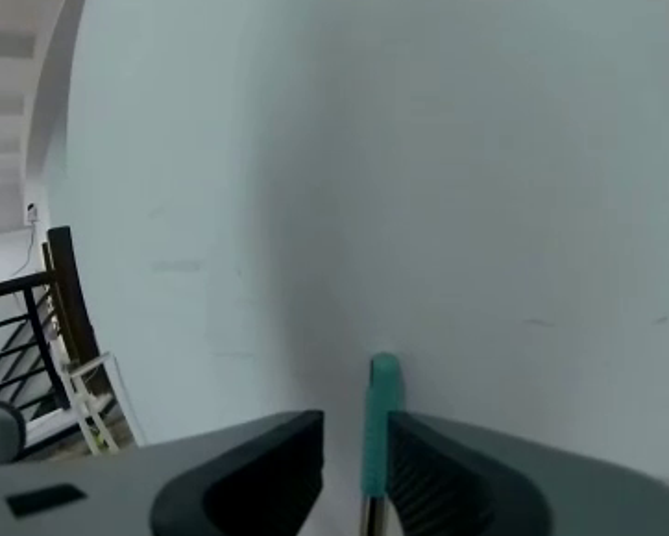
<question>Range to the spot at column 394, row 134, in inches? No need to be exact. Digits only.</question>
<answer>6</answer>
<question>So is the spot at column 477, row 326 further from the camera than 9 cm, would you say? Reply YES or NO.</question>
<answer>YES</answer>
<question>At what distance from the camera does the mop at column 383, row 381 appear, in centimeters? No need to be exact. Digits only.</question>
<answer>16</answer>
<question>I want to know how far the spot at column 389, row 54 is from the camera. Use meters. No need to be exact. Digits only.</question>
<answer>0.14</answer>
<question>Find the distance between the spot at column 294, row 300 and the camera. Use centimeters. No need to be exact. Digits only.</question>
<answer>21</answer>
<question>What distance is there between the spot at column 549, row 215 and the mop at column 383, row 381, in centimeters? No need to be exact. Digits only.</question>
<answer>13</answer>
